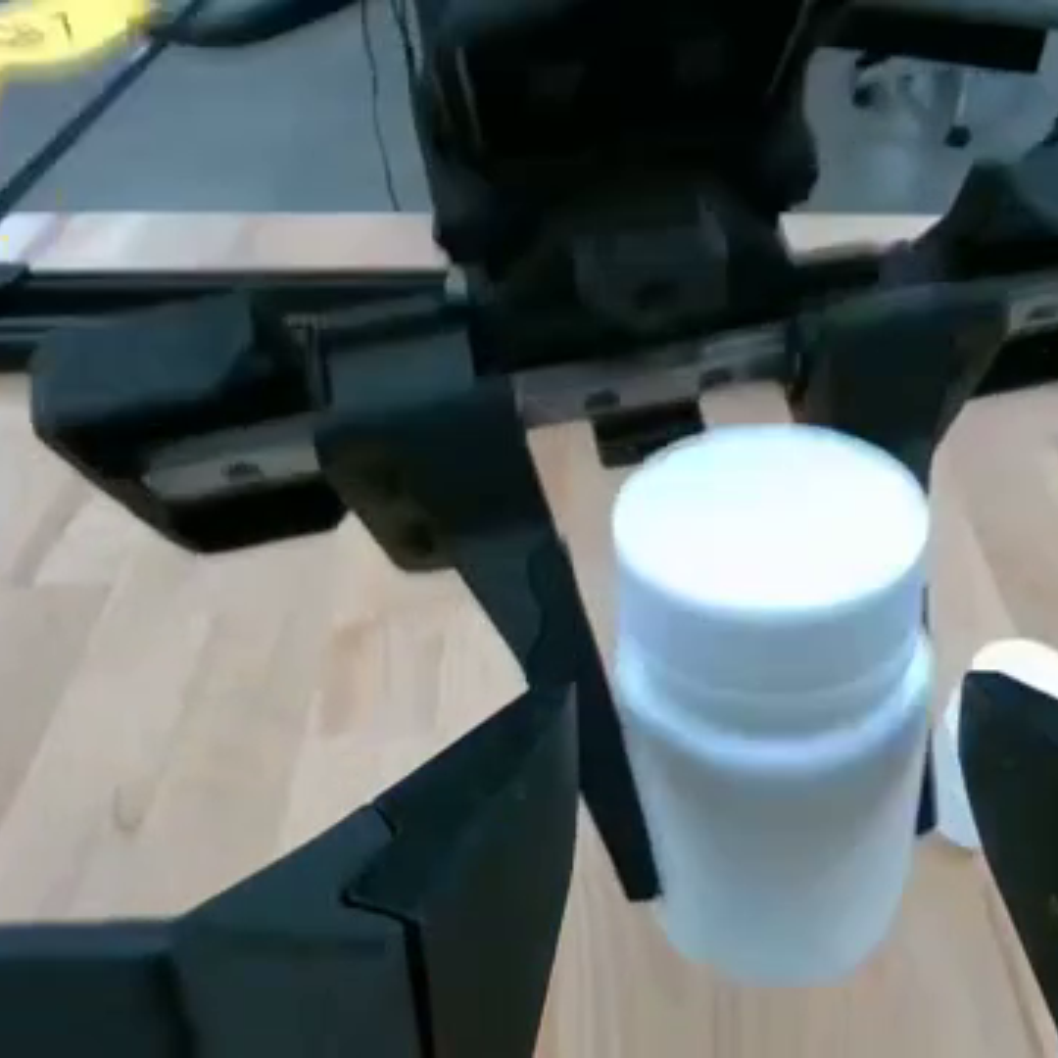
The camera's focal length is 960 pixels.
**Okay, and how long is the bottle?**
0.08 m

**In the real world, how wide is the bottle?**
0.04 m

